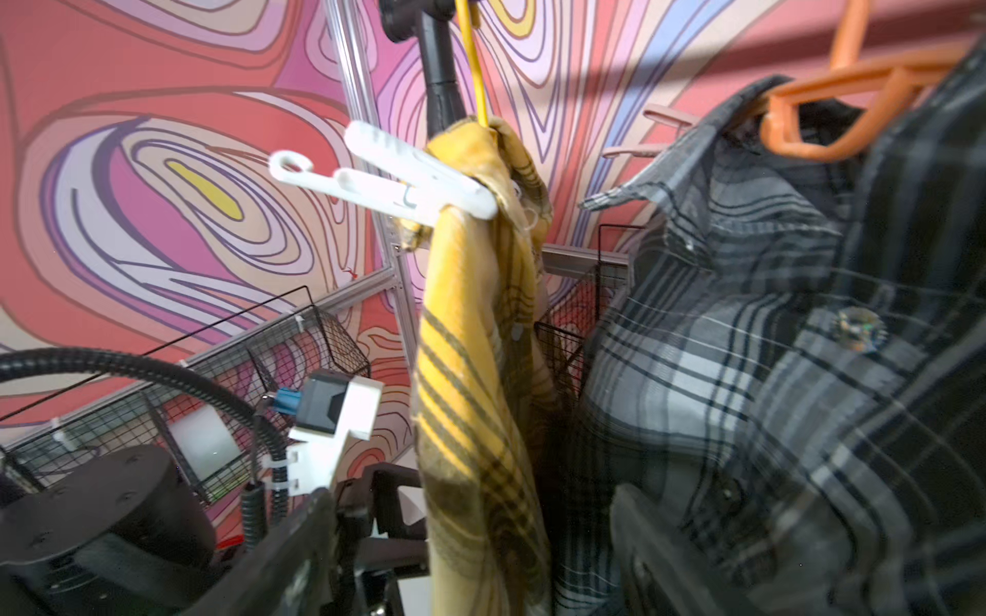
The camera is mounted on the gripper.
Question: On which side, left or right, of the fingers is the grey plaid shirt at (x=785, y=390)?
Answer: right

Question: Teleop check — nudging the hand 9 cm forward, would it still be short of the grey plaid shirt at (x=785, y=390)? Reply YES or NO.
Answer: NO

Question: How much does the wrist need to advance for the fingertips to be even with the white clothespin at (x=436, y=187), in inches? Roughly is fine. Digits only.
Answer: 3

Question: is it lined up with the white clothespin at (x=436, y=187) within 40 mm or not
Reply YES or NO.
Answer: NO

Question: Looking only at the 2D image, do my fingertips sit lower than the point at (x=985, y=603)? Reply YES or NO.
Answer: NO

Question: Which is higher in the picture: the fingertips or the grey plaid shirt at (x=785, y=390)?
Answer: the grey plaid shirt at (x=785, y=390)

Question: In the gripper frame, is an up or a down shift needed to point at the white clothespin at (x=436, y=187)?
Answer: up

